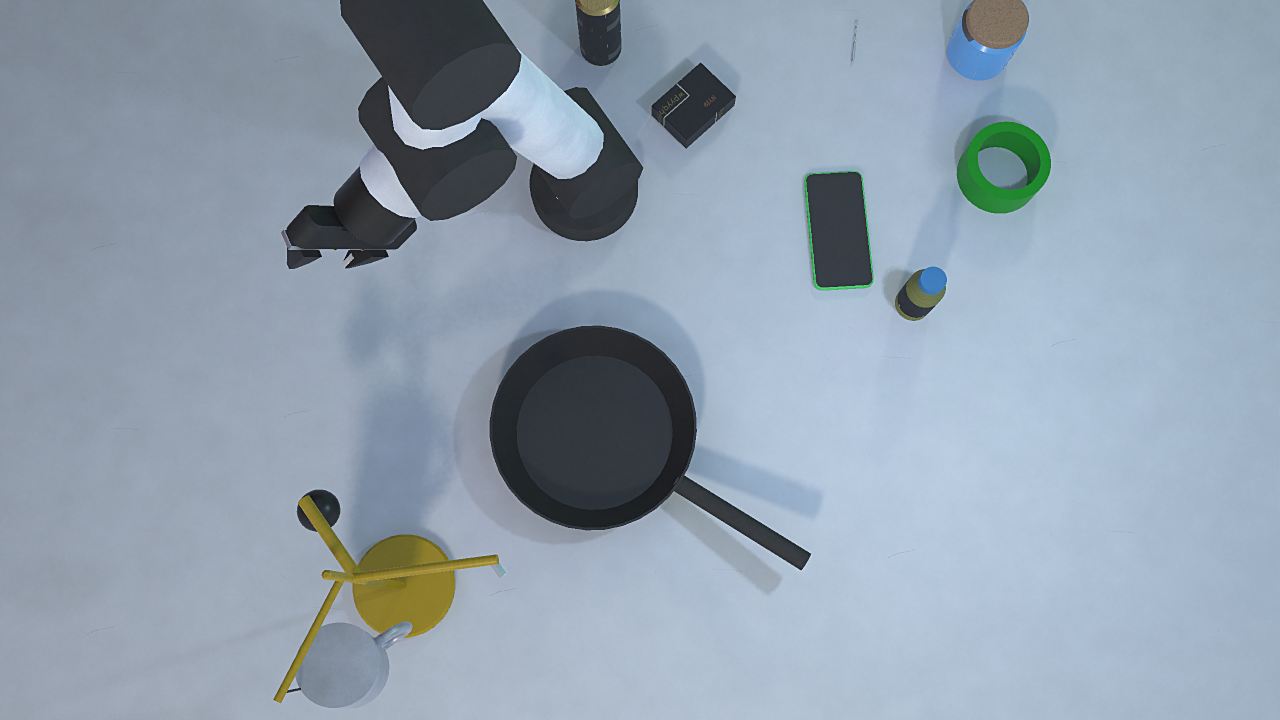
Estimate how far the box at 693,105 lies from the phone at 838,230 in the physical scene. Best guess: 0.8 feet.
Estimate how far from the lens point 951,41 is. Around 4.8 feet.
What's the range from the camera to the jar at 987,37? I'd say 4.5 feet.
